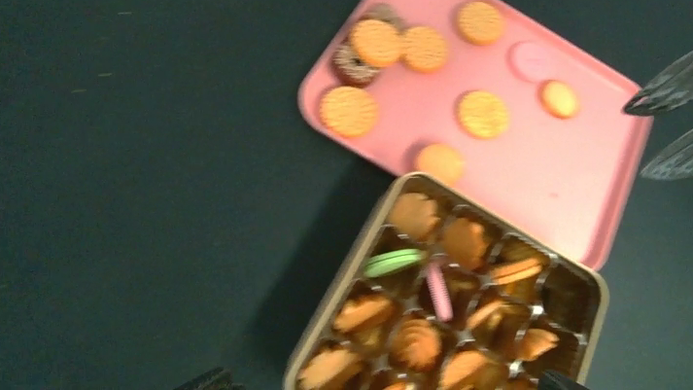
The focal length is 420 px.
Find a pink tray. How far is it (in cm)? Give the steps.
Pixel: (549, 175)
Edge pixels: (342, 27), (629, 189)
Span in the image = sqrt((629 - 342)^2 + (189 - 27)^2) = 330 px
True span: about 30.9 cm
Depth = focal length * true span / span in the image = 420 * 30.9 / 330 = 39.3 cm
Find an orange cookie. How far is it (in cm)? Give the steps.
Pixel: (349, 108)
Edge pixels: (320, 111), (377, 111)
Span in the image = 377 - 320 = 57 px
True span: about 4.9 cm
Depth = focal length * true span / span in the image = 420 * 4.9 / 57 = 36.1 cm
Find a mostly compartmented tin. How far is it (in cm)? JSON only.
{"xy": [395, 338], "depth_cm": 29.5}
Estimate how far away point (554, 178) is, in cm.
39.5
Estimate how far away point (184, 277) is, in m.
0.314
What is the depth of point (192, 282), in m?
0.314
